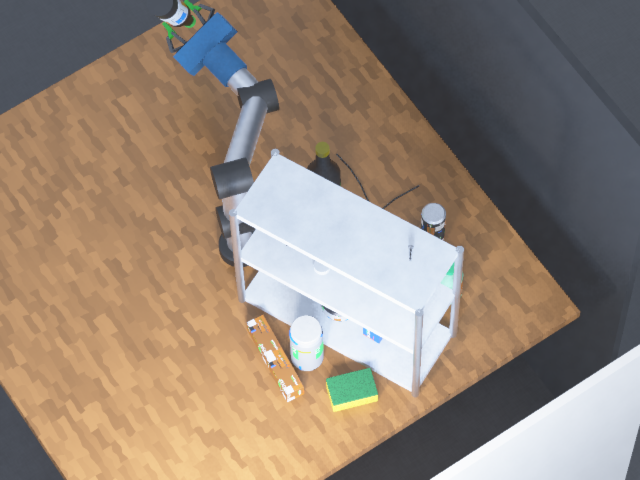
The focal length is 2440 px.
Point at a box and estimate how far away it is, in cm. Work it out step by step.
Location: (275, 358)
Edge pixels: (253, 319), (296, 396)
Size in pixels = sqrt((296 - 253)**2 + (396 - 319)**2) = 88 px
Physical size ~ 20.0 cm
Distance from the camera = focal length * physical size / size in pixels = 2440 * 20.0 / 88 = 554.5 cm
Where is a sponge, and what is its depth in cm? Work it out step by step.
Location: (351, 389)
Edge pixels: (329, 395), (374, 383)
Size in pixels = sqrt((374 - 329)**2 + (395 - 383)**2) = 47 px
Physical size ~ 9.9 cm
Distance from the camera = focal length * physical size / size in pixels = 2440 * 9.9 / 47 = 514.0 cm
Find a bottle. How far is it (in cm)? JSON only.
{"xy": [172, 12], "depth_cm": 529.7}
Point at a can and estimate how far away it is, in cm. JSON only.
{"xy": [434, 220], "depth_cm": 530.3}
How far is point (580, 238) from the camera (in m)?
5.470
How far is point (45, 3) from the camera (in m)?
6.828
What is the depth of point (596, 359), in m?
5.818
